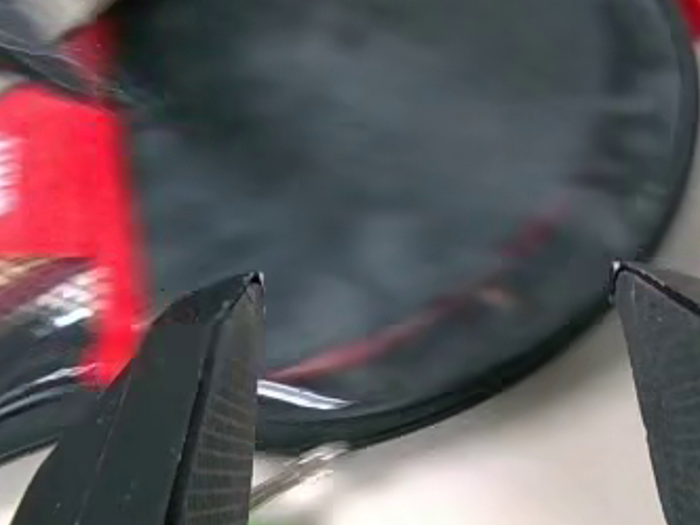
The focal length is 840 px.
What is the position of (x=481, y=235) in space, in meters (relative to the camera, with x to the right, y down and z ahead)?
(0.033, -0.007, 0.206)

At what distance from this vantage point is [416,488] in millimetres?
201

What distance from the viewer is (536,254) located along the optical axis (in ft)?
0.657

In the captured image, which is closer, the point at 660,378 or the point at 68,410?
the point at 660,378

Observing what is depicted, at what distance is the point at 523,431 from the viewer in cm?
20.1

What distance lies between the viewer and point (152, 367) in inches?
3.00

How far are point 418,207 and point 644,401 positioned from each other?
12.1 centimetres

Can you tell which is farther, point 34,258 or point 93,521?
point 34,258

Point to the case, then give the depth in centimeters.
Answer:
(410, 74), 23.2 centimeters

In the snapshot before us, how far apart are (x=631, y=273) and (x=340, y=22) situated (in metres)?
0.162

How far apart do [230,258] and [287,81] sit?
5.6 cm

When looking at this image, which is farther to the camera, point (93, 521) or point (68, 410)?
point (68, 410)

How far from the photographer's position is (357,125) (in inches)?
9.01

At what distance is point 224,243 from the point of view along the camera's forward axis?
0.223m

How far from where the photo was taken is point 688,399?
8.3 cm

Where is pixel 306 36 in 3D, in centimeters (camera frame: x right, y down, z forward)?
(-1.3, -6.7, 24.3)

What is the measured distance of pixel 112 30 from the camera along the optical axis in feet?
0.857
